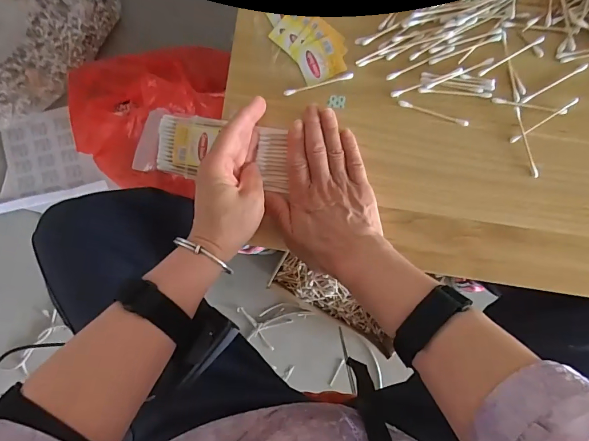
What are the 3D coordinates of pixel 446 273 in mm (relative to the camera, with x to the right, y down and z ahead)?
(159, 56, 396)

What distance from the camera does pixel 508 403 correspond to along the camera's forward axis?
233mm

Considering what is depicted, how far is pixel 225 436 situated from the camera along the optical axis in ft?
1.168

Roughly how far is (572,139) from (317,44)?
271mm

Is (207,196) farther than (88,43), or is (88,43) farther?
(88,43)

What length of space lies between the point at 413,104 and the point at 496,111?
8.3 cm

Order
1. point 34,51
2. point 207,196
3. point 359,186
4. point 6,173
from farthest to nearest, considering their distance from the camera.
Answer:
point 6,173 > point 34,51 > point 359,186 > point 207,196

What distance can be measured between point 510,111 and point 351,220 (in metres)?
0.196

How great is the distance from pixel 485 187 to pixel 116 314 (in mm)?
361

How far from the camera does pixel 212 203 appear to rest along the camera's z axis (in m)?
0.329

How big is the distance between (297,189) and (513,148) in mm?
220

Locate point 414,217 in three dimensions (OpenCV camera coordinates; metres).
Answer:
(0.123, -0.003, 0.388)

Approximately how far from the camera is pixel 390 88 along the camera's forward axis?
1.262 feet

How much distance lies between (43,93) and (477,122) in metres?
0.924

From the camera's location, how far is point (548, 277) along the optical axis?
15.02 inches

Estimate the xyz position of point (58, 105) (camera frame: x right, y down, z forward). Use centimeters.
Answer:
(-55.9, -27.1, 89.6)

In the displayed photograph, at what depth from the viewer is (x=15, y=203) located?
90.4 cm

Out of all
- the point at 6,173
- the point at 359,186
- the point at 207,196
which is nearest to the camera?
the point at 207,196

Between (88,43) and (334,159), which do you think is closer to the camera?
(334,159)

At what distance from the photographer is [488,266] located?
386 millimetres

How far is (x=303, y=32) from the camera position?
38.8cm

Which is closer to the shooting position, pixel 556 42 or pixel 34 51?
pixel 556 42

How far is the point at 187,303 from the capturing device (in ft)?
1.058
